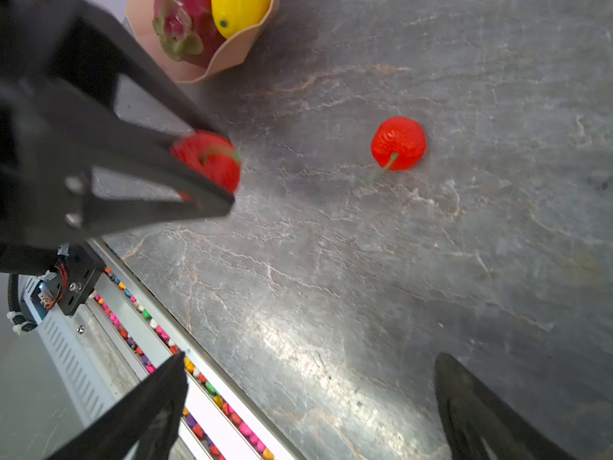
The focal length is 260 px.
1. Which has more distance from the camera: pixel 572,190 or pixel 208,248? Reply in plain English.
Pixel 208,248 is deeper.
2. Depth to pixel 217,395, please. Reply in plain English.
Around 22.6 cm.
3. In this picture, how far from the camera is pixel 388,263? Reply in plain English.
About 19.6 cm from the camera.
